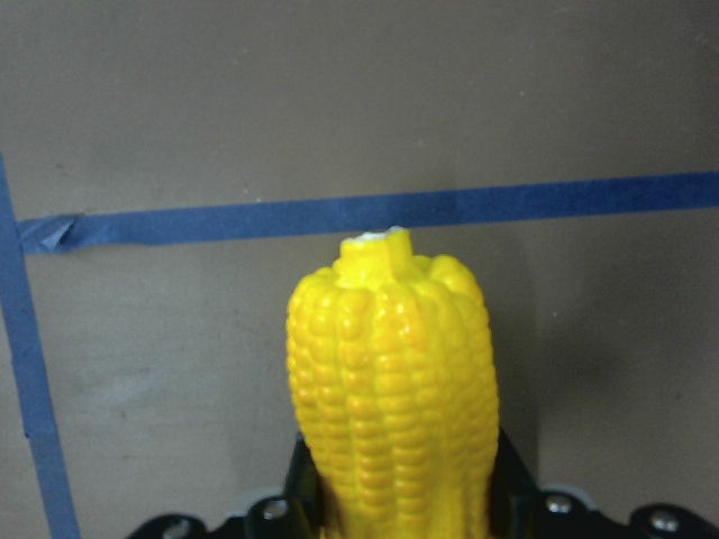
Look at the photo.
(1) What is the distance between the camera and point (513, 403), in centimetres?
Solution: ~16.0cm
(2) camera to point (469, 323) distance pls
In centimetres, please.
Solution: ~11.7cm
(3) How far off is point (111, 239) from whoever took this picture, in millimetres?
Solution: ~150mm
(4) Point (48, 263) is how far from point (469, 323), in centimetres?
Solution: ~12.1cm
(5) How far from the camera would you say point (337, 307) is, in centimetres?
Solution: ~11.5cm
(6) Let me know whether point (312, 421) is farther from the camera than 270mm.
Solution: no
